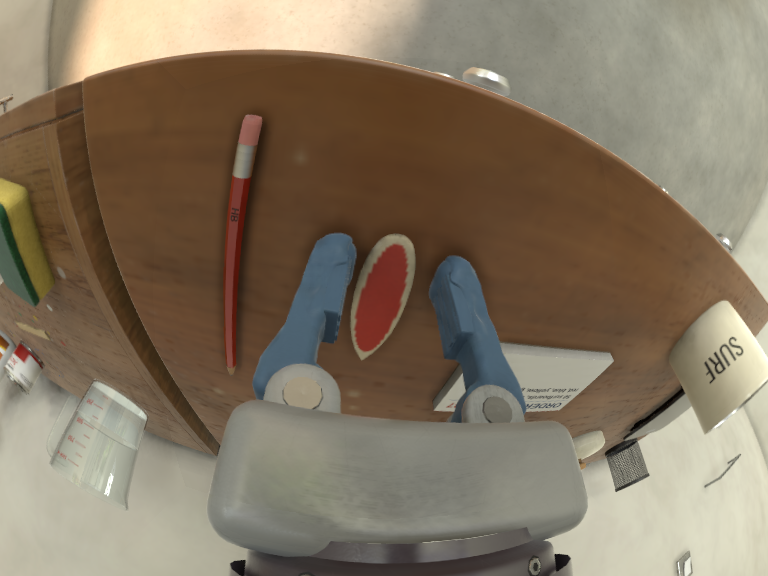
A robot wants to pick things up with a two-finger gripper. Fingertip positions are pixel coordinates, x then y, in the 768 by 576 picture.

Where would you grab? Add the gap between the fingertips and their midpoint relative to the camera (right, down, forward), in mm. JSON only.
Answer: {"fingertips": [[206, 277], [258, 295]], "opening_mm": 30, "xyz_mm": [-77, -1, 136]}

